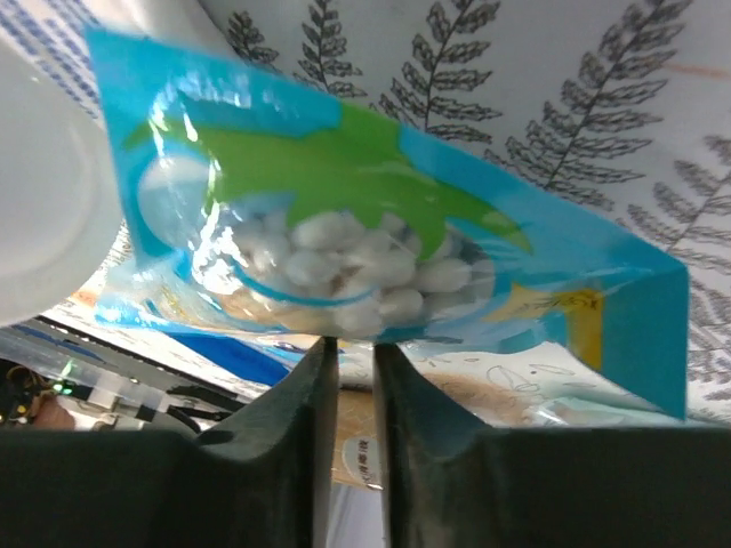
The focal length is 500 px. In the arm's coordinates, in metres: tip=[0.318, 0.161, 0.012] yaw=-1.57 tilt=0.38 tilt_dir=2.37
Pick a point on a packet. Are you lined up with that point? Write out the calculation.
Packet: at (322, 225)
Where the gripper would land: (362, 319)
Gap right in the picture ≈ -0.003 m
Gap up in the picture ≈ 0.076 m
Picture right, in the arm's axes = (cos(yaw), sin(yaw)) = (cos(-1.57), sin(-1.57)) = (0.001, -1.000)
Picture up, in the arm's axes = (-sin(yaw), cos(yaw)) = (1.000, 0.001)
Move = gap right × picture right + gap up × picture up = -0.003 × (0.001, -1.000) + 0.076 × (1.000, 0.001) = (0.076, 0.003) m
Goal = tip + move = (0.318, 0.161) + (0.076, 0.003) = (0.394, 0.164) m
Distance to move = √(0.076² + 0.003²) = 0.076 m
Lined up (within 0.02 m)? 0.076 ≥ 0.02, so no
